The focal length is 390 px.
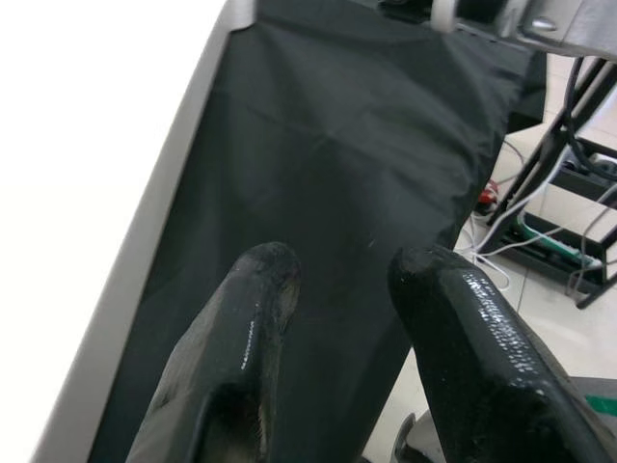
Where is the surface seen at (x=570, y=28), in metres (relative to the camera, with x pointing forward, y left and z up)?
(0.183, -0.123, 0.095)

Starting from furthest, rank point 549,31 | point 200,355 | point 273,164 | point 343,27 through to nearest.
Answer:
point 343,27 → point 273,164 → point 549,31 → point 200,355

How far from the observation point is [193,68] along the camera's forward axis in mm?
245

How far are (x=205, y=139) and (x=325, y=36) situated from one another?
0.147 m

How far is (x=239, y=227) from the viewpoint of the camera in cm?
22.9

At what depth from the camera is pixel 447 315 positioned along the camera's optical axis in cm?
6.9

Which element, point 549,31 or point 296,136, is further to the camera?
point 296,136

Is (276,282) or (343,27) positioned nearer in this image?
(276,282)

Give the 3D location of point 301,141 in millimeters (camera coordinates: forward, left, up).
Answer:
(265, 6, 60)

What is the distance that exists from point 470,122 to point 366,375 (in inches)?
7.99

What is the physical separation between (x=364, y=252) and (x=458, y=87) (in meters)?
0.170

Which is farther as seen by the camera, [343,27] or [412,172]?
[343,27]

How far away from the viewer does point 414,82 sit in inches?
12.06

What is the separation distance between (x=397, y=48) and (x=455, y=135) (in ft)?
0.324

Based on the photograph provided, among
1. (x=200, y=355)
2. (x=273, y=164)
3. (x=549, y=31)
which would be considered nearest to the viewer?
(x=200, y=355)

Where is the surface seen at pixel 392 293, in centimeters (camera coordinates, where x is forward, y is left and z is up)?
(9.8, -2.1, -1.6)

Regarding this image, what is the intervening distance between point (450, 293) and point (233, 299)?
3.9cm

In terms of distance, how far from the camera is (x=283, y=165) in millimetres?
255

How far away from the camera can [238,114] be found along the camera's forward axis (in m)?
0.273

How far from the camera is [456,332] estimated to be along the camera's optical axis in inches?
2.60

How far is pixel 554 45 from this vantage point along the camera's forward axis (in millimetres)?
189

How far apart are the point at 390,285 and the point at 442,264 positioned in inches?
0.92

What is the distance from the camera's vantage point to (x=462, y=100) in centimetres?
30.1
